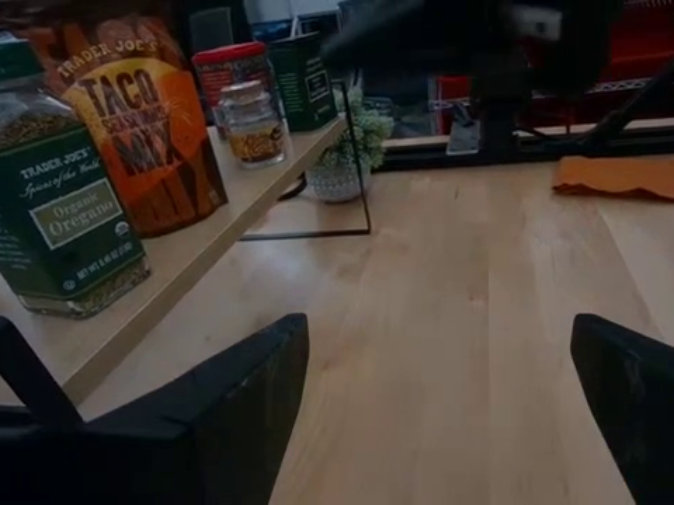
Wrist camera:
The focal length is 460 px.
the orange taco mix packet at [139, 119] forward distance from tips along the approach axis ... 15.0 centimetres
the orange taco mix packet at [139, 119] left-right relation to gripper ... left
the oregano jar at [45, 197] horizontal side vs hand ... left
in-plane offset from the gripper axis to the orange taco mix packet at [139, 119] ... left by 14.9 centimetres, up by 4.2 centimetres
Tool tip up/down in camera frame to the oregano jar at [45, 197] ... up
